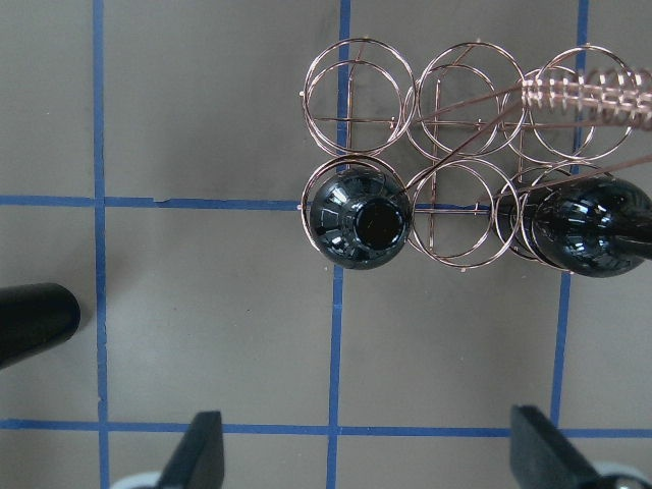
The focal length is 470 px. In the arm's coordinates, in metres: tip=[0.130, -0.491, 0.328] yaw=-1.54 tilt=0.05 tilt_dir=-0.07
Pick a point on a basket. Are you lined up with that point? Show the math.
Basket: at (587, 94)
Where the gripper would land: (339, 286)
Gap right in the picture ≈ 0.078 m
Gap up in the picture ≈ 0.109 m
Picture right, in the arm's axes = (cos(yaw), sin(yaw)) = (cos(-1.54), sin(-1.54)) = (0.031, -1.000)
Picture up, in the arm's axes = (-sin(yaw), cos(yaw)) = (1.000, 0.031)
Move = gap right · picture right + gap up · picture up = 0.078 · (0.031, -1.000) + 0.109 · (1.000, 0.031) = (0.111, -0.075) m
New position = tip + move = (0.130, -0.491) + (0.111, -0.075) = (0.241, -0.566) m
Length of the move = √(0.111² + (-0.075)²) = 0.134 m
Lined up (within 0.02 m)? 0.134 ≥ 0.02, so no
